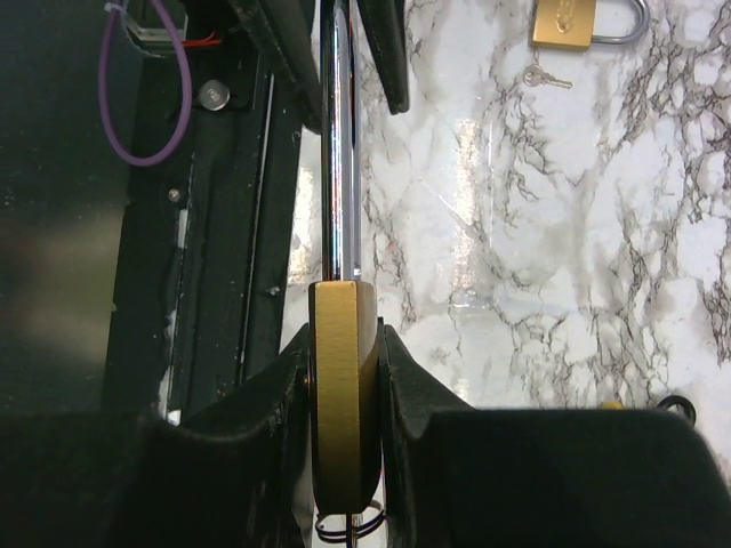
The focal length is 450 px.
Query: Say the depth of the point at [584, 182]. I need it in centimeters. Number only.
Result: 39.4
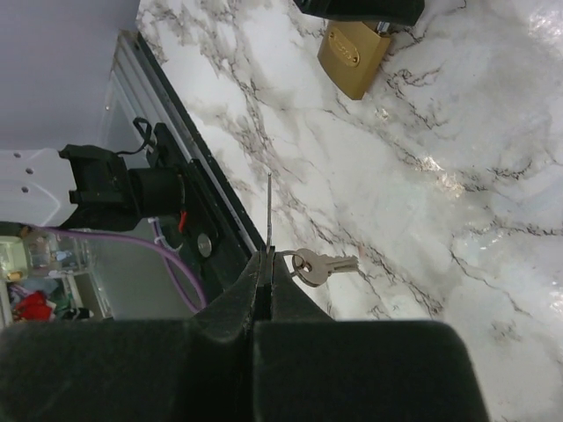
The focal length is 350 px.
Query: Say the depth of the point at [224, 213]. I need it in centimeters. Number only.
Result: 40.4
